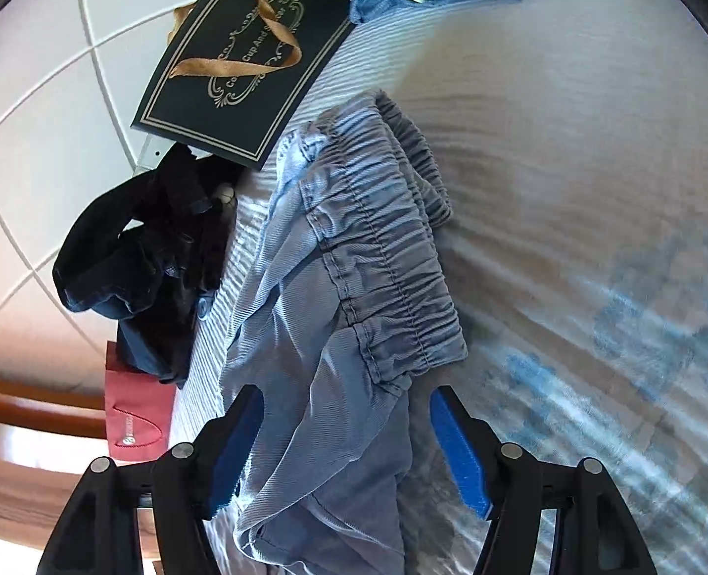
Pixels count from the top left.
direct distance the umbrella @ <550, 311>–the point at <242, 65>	Not in frame
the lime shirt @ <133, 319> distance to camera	Not found
striped bedsheet pixel	<570, 182>
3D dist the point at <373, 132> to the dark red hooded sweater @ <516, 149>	Not in view
estimated depth of the black gift bag	23.3 cm
